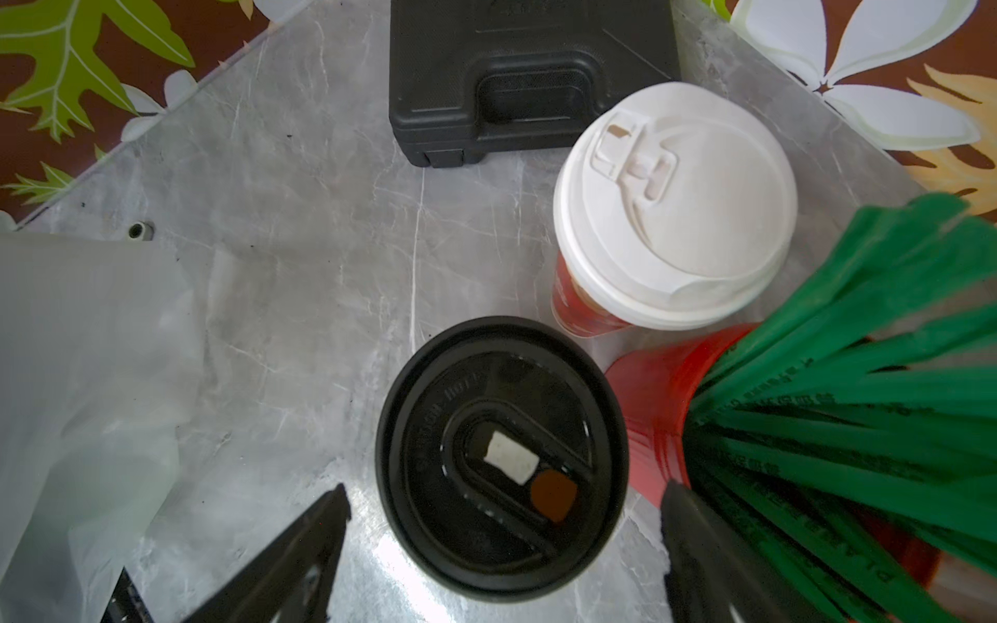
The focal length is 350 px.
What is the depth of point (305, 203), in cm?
33.0
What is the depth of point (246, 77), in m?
0.359
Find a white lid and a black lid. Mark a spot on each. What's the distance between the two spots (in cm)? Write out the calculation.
White lid: at (675, 204), depth ~ 12.8 cm
Black lid: at (502, 459), depth ~ 11.3 cm
Difference across the image ~ 10.3 cm
Depth difference = 12.8 - 11.3 = 1.5 cm
Total distance = sqrt(difference across the image**2 + depth difference**2) = sqrt(10.3**2 + 1.5**2) = 10.4 cm
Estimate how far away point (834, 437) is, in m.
0.148
